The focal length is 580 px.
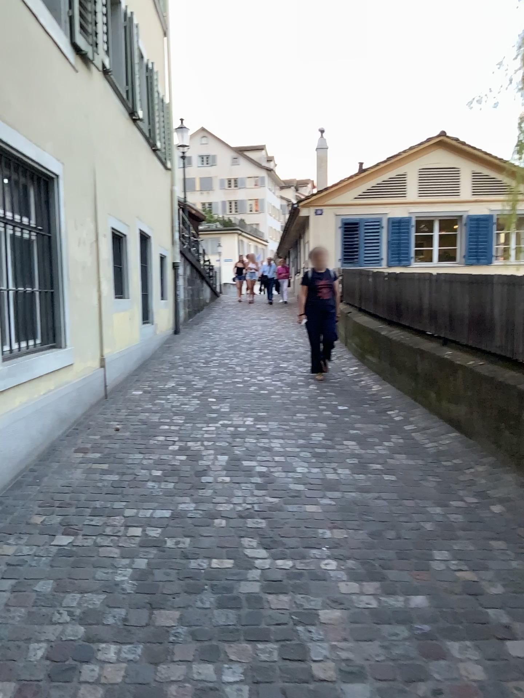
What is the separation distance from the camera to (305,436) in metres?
4.67

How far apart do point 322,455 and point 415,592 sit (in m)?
1.77

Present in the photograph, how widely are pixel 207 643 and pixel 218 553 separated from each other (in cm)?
63

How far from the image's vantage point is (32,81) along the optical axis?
168 inches

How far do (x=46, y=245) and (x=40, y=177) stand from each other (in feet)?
1.71

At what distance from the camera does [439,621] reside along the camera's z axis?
2.30 meters

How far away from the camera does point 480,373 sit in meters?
4.28

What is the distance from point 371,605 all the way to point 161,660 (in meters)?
0.88

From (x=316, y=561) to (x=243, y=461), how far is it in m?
1.40

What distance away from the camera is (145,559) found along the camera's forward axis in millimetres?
2686

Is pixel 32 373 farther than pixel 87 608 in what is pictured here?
Yes

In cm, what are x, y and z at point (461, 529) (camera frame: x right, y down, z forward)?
(107, 100, 310)

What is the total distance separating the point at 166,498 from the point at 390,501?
131 cm

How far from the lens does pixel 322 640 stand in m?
2.17

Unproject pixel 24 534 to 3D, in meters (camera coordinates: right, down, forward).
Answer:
(-1.17, 0.96, 2.88)

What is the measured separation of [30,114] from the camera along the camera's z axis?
418 centimetres

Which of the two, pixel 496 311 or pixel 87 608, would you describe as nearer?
pixel 87 608

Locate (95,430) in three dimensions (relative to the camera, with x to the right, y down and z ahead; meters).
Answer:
(-1.30, 0.70, 4.57)

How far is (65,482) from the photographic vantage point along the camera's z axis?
353 centimetres

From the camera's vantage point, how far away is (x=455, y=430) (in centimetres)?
472
